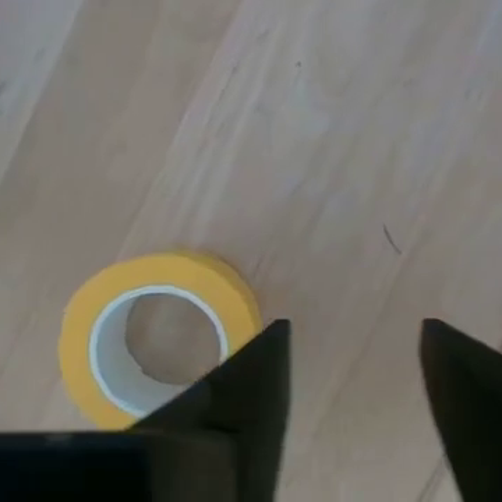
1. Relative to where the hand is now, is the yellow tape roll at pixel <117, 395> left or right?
Left.
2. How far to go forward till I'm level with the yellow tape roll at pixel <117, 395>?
1.9 cm.
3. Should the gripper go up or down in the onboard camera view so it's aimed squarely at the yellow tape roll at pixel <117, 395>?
Down.
